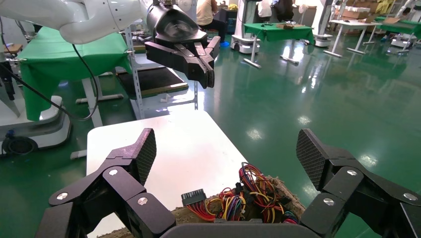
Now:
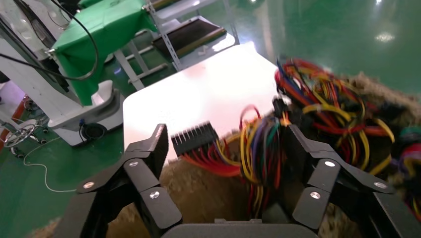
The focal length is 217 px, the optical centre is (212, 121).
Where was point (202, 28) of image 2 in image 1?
[168, 76]
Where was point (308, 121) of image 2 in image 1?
[251, 199]
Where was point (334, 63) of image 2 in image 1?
[265, 136]
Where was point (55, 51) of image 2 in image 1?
[21, 62]
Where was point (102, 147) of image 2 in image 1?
[25, 164]
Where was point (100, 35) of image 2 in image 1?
[77, 61]
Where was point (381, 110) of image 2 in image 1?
[281, 198]
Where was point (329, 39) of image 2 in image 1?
[265, 115]
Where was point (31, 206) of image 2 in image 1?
out of view
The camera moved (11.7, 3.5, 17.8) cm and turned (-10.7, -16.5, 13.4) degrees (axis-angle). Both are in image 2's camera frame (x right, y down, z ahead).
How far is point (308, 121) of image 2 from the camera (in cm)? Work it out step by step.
Match in image 1: (251, 199)
Lens distortion: small
With the camera's turn undone = (251, 199) rotated by (10.7, 16.5, -13.4) degrees = (331, 142)
Disparity in x = 331 - 308 = 23 px
Pixels from centre = 331 - 212 = 119 px
Depth = (focal length * move right - pixels from centre * move ahead) / disparity = (217 * 11.7 - 119 * 17.8) / 23 = (2538.9 - 2118.2) / 23 = 420.7 / 23 = 18.3 cm
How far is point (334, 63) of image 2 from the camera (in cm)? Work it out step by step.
Match in image 1: (265, 136)
Lens distortion: small
With the camera's turn undone = (265, 136) rotated by (10.7, 16.5, -13.4) degrees = (336, 72)
Disparity in y = 72 - 63 = 9 px, too small to triangulate
Depth ≈ 176.9 cm
